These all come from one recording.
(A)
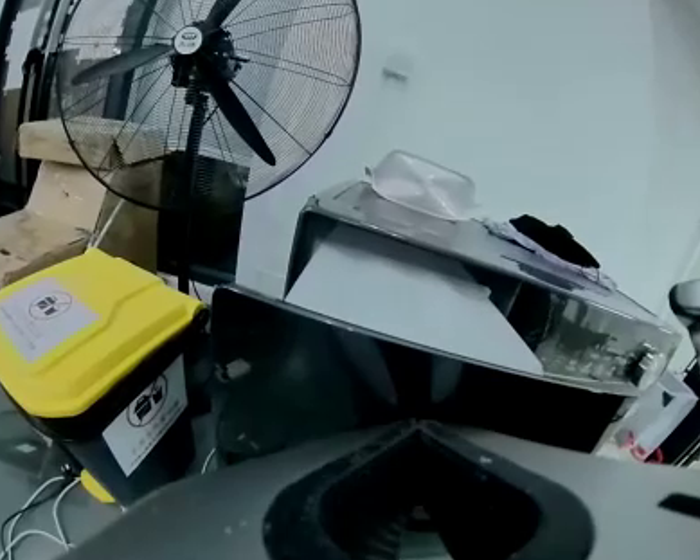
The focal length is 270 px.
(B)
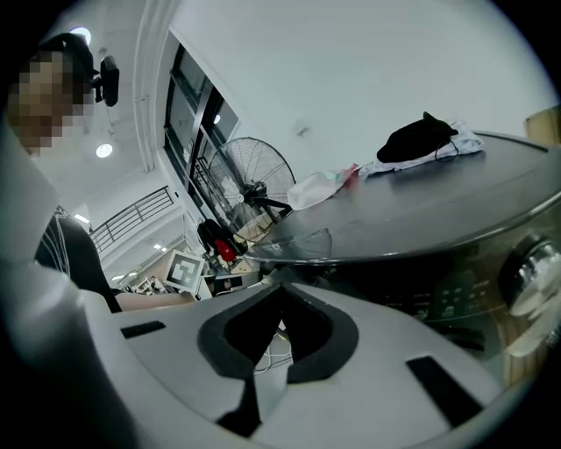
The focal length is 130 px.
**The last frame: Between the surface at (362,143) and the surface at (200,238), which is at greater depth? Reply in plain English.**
Looking at the surface at (362,143) and the surface at (200,238), the one further back is the surface at (200,238).

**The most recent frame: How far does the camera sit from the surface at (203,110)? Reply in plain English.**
The camera sees the surface at (203,110) at a depth of 57.1 inches.

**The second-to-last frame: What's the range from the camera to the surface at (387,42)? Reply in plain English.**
From the lens, the surface at (387,42) is about 29.0 inches away.

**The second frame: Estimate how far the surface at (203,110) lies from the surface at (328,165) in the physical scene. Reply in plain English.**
The straight-line distance between the surface at (328,165) and the surface at (203,110) is 80.6 inches.

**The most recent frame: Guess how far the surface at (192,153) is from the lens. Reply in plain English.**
The surface at (192,153) appears at a camera distance of 88.3 inches.

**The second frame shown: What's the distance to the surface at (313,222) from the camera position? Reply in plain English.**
The scene depth at the surface at (313,222) is 10.6 inches.

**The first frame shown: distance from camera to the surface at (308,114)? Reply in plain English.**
The camera is separated from the surface at (308,114) by 25.6 inches.

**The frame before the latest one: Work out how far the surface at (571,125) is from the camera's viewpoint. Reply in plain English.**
The distance from the camera to the surface at (571,125) is 29.5 inches.

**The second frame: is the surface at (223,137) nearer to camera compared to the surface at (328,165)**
nope

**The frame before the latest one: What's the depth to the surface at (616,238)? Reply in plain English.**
Looking through the camera, the surface at (616,238) is about 35.7 inches away.

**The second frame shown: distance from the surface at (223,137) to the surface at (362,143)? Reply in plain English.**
Going straight from the surface at (223,137) to the surface at (362,143) covers 80.0 inches.

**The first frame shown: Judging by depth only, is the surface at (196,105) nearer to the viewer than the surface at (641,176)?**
yep

